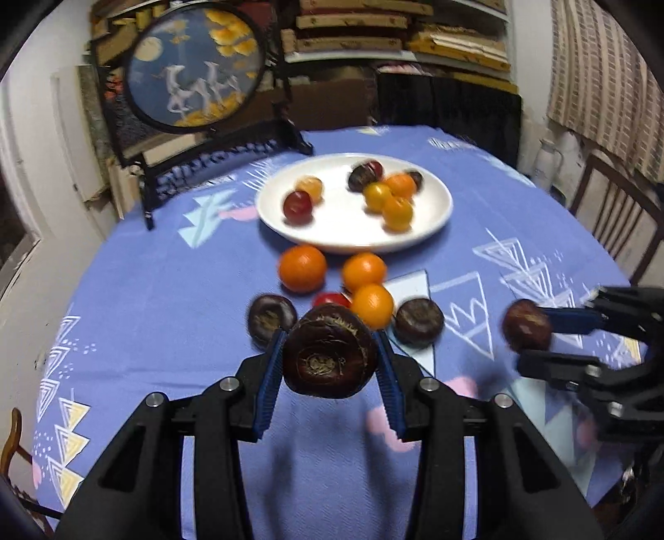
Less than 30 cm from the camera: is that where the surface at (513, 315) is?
Yes
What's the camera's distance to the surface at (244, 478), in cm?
12.2 cm
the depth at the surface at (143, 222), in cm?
39.8 cm
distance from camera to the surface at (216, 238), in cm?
32.1 cm
